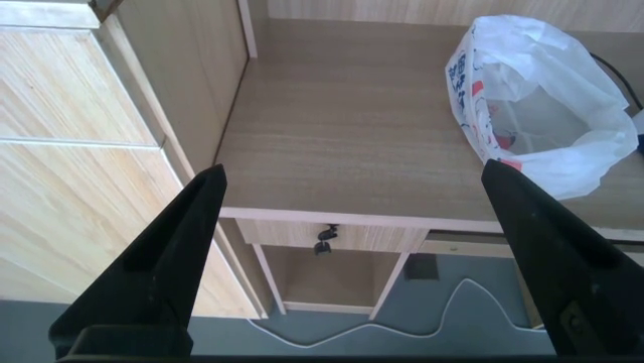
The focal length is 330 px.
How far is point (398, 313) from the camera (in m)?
1.057
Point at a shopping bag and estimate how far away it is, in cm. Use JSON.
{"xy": [543, 101], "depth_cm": 56.5}
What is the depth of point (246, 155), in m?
0.498
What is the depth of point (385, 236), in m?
0.528
